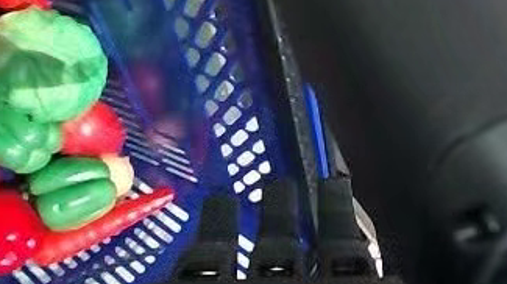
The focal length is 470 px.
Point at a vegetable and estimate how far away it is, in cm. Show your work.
Location: (44, 60)
Opposite edges: (19, 110), (65, 17)
Size in the image = √((65 - 19)² + (110 - 17)²) = 104 px
Physical size ≈ 8.8 cm
Distance = focal length × physical size / size in the image = 470 × 8.8 / 104 = 39.8 cm
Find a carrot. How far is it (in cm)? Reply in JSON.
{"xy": [63, 244], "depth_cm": 49.0}
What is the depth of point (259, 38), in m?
0.336
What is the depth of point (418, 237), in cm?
6.1
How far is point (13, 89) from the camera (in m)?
0.390
